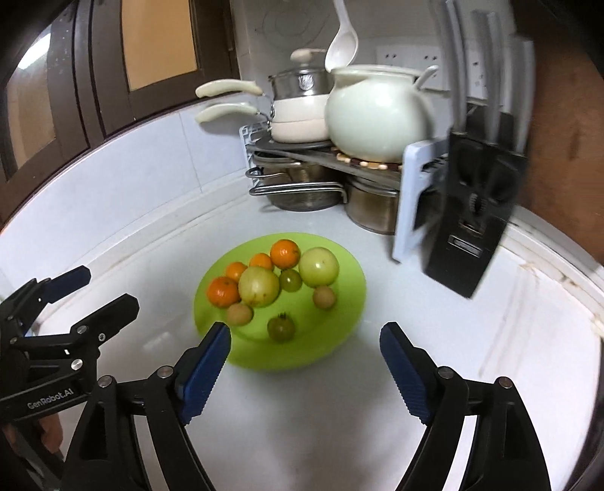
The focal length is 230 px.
how far away is the surface at column 132, row 130 from the camera in this shot
Answer:
31.7 centimetres
Say which is nearer to the lens: the surface at column 333, row 145 or the surface at column 137, row 369.
Answer:
the surface at column 137, row 369
The surface at column 370, row 230 — depth?
Answer:
38.0 centimetres
What's the z-distance of the surface at column 411, row 327 from the camera?
Answer:
24.1 centimetres
Is the surface at column 155, row 203 nearer than 20 centimetres to the camera or not?
Answer:
no
Is it more than 7.1 centimetres from the camera to the surface at column 461, row 95?
Answer:
yes
What is the Euclidean distance between the surface at column 137, row 369 and the surface at column 370, row 230?
Answer:
41.3 centimetres
